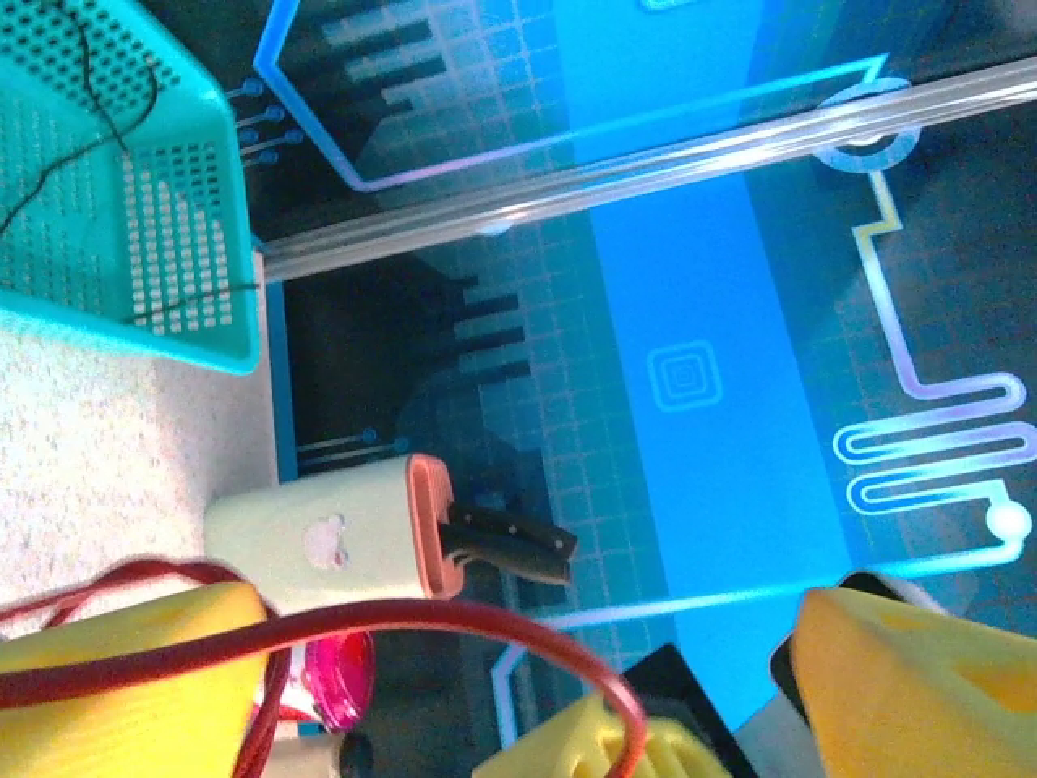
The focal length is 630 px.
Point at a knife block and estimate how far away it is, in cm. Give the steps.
Location: (344, 535)
Edges: (208, 555), (436, 525)
Apparent size = √((436 - 208)² + (555 - 525)²) = 230 px
True size ≈ 20.7 cm
Distance = focal length · true size / apparent size = 630 · 20.7 / 230 = 56.7 cm
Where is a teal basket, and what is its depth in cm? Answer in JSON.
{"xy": [127, 258], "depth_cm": 52.1}
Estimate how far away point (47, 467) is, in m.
0.424
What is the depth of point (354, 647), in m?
0.567
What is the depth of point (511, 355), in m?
0.766
